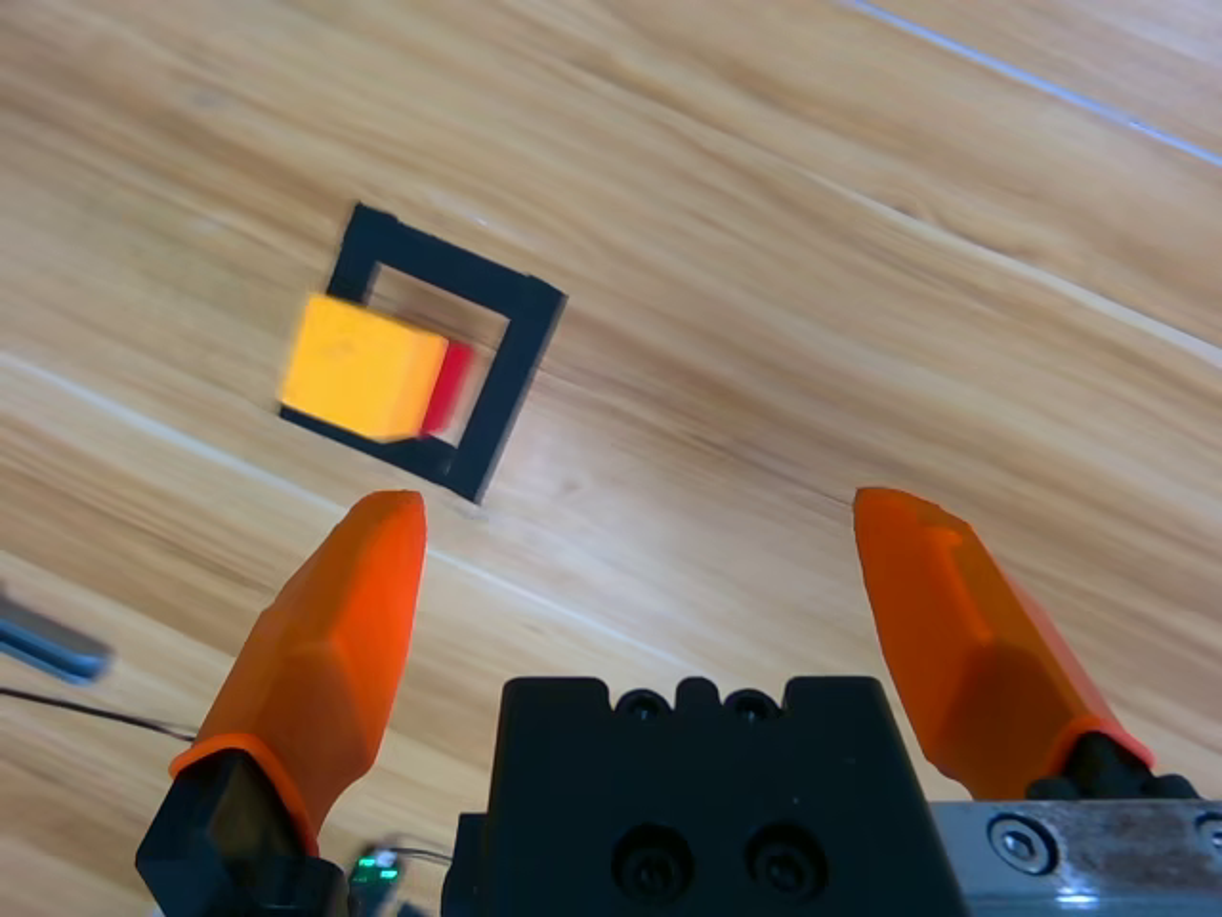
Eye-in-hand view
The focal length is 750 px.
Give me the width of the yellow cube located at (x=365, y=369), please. around 5.1 cm
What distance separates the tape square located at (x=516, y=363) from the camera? around 33.2 cm
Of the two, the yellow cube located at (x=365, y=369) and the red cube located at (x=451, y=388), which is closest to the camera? the yellow cube
